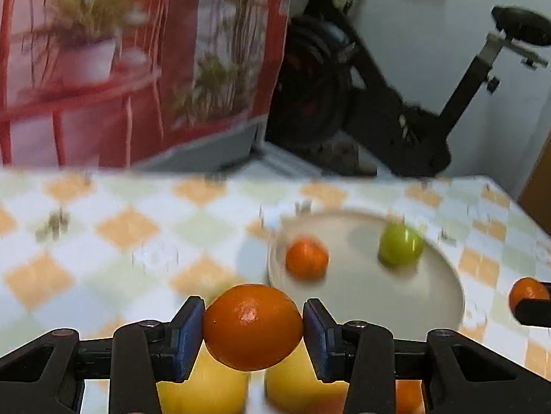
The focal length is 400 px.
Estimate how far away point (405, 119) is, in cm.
102.2
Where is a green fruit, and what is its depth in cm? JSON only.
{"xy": [401, 246], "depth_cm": 38.0}
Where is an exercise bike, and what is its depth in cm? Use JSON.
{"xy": [316, 100], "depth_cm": 137.2}
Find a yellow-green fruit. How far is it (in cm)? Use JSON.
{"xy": [214, 388], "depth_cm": 22.3}
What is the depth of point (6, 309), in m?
0.29
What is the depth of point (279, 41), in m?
1.23
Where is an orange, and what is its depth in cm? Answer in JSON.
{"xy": [252, 324], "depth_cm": 13.8}
